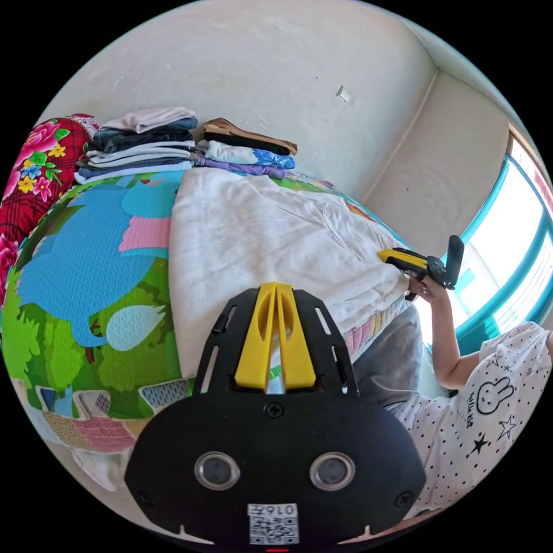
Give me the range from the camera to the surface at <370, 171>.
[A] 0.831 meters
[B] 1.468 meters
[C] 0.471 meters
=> [B] 1.468 meters
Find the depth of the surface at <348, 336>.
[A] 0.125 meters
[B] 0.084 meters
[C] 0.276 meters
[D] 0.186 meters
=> [C] 0.276 meters
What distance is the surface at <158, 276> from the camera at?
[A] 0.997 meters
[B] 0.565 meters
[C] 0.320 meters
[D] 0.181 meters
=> [D] 0.181 meters
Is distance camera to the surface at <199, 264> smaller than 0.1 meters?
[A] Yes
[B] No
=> [B] No
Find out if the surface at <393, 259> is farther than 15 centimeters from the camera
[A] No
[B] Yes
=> [B] Yes
